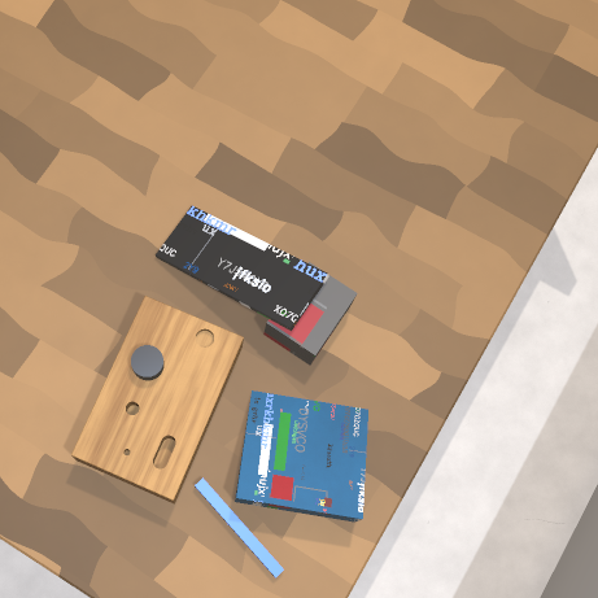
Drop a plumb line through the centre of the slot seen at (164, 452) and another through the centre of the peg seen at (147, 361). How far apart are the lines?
About 6.9 centimetres.
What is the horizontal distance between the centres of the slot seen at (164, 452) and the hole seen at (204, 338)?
About 9.4 centimetres.
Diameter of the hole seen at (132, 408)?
About 1.1 centimetres.
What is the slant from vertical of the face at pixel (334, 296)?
About 90°.
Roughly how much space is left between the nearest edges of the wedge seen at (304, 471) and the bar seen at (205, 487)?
About 0.7 centimetres.
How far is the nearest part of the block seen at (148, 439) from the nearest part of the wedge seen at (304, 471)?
About 2.1 centimetres.
